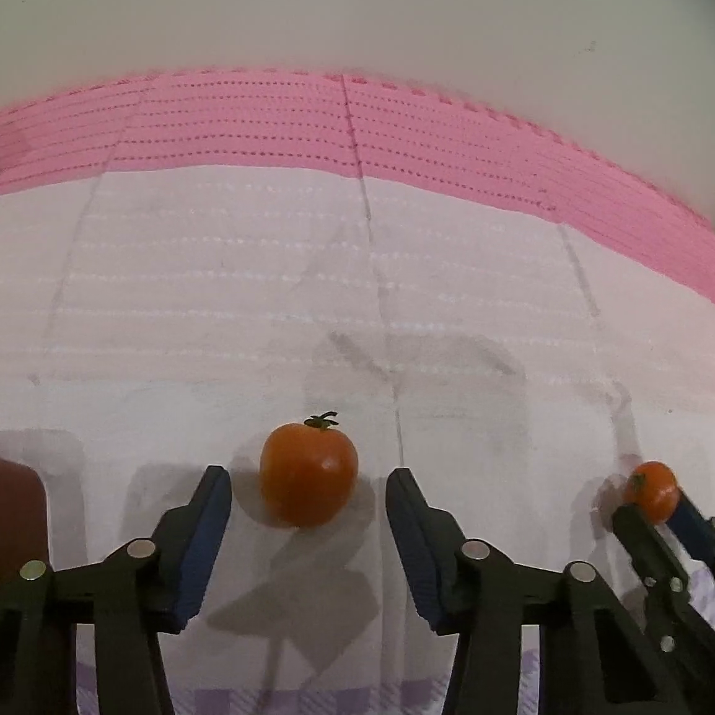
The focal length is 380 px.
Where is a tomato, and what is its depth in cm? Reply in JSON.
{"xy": [306, 460], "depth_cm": 10.8}
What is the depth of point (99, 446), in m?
0.128
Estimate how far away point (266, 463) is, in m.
0.114
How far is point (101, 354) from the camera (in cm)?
14.1
